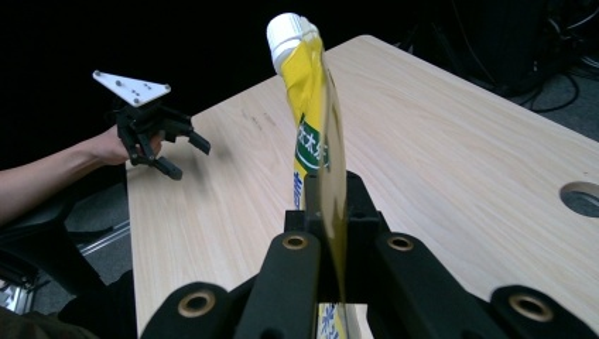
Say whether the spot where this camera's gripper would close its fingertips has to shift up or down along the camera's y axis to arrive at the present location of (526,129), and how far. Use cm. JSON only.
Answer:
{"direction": "up", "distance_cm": 6.4}

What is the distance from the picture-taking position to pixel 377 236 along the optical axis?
76 millimetres

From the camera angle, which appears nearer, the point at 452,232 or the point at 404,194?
the point at 452,232

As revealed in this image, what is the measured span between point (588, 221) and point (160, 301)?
1.618 feet

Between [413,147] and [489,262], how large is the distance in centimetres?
18.5

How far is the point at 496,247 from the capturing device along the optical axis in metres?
0.323

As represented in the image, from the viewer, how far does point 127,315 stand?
48.6cm

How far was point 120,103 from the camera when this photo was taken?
445 millimetres

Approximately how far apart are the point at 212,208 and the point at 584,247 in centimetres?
44.6

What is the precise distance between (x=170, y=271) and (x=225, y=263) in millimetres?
81

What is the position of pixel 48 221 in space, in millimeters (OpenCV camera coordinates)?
(-408, 83, 497)

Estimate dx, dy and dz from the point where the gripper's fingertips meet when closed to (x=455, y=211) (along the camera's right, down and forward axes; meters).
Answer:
(0.178, 0.040, 0.251)

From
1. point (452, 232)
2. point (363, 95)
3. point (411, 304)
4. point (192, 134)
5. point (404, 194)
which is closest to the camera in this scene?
point (411, 304)

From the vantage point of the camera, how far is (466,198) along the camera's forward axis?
369mm

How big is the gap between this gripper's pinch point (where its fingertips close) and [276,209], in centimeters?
32.7

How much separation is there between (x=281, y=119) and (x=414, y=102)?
234 mm

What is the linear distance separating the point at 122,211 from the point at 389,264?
1.676 m

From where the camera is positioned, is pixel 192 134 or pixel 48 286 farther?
pixel 48 286

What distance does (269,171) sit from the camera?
0.488 meters

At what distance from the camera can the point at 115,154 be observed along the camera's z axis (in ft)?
1.680

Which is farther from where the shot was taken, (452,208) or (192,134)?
(192,134)

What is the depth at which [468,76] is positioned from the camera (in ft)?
4.635

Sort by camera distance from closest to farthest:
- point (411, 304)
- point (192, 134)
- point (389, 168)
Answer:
1. point (411, 304)
2. point (389, 168)
3. point (192, 134)

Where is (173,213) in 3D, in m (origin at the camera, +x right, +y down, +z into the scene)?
(-0.198, 0.069, 0.483)

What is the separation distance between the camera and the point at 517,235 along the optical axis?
326 millimetres

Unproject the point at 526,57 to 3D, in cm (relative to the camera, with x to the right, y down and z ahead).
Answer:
(90.1, -44.8, 120.2)

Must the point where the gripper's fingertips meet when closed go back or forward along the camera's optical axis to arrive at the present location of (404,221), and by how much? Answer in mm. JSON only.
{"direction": "forward", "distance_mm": 258}
